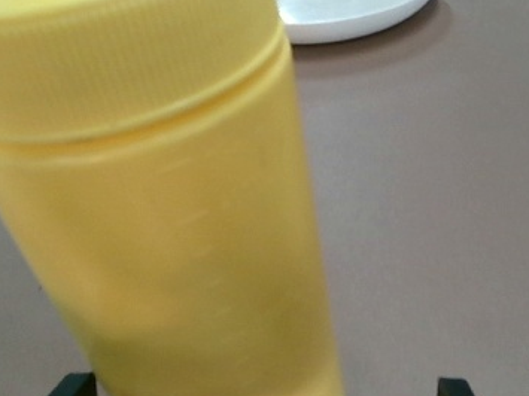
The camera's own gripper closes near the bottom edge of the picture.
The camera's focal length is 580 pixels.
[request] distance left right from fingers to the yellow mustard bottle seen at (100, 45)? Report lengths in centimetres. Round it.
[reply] Roughly 2 cm left for the yellow mustard bottle seen at (100, 45).
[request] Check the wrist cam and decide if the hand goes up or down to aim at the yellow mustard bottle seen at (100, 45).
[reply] Go up to aim at the yellow mustard bottle seen at (100, 45).
